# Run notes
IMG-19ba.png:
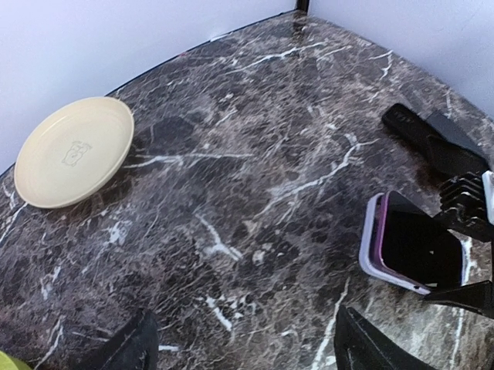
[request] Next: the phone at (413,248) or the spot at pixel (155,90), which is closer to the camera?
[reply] the phone at (413,248)
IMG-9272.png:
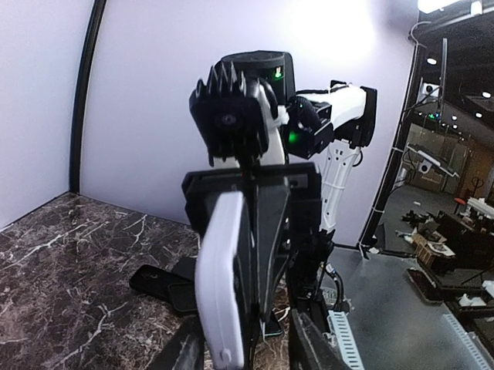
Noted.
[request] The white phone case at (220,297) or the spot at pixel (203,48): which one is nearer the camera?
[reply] the white phone case at (220,297)
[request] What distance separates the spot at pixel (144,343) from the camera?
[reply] 347 mm
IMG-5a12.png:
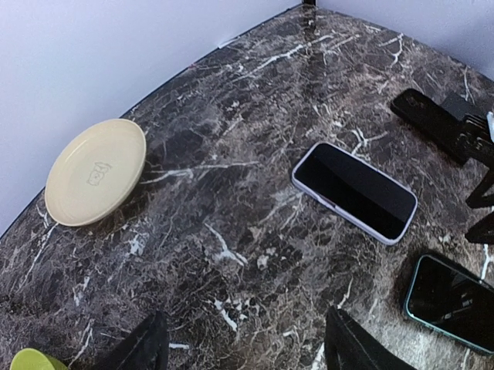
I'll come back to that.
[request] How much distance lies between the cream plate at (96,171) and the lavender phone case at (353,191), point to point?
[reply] 379 mm
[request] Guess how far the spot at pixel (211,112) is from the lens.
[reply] 416 mm
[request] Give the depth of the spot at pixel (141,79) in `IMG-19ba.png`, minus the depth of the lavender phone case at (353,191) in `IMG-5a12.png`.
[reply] 144 mm
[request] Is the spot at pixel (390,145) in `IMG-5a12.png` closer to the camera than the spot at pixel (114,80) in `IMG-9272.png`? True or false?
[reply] true
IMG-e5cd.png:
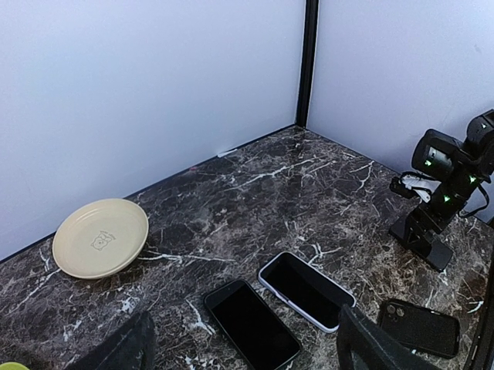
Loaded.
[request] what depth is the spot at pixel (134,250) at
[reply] 430 mm
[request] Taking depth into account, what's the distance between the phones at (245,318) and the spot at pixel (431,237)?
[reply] 342 mm
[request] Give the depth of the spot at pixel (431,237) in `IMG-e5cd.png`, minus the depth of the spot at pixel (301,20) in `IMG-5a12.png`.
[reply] -182 mm
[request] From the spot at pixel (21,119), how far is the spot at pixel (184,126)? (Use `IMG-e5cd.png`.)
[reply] 372 mm
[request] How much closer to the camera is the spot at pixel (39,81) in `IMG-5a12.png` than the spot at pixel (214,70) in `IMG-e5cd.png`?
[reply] 275 mm
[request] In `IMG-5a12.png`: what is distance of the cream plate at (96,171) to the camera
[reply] 386 mm
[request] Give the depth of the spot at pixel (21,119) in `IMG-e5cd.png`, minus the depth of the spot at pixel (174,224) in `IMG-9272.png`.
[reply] -382 mm
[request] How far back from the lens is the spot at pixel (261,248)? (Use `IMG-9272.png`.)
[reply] 144 mm
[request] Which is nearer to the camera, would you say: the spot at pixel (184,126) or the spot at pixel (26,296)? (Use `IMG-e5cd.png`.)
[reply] the spot at pixel (26,296)
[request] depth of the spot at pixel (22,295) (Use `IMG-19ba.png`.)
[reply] 223 mm
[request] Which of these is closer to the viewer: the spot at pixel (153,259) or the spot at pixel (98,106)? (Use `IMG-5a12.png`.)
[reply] the spot at pixel (153,259)
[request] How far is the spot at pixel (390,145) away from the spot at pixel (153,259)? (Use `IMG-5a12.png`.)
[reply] 345 mm
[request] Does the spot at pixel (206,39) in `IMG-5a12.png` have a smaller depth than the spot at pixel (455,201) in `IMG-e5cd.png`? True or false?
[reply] false
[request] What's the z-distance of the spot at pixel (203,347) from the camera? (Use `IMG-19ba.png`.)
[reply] 214 mm
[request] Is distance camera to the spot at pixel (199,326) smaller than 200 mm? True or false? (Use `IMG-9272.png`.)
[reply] true
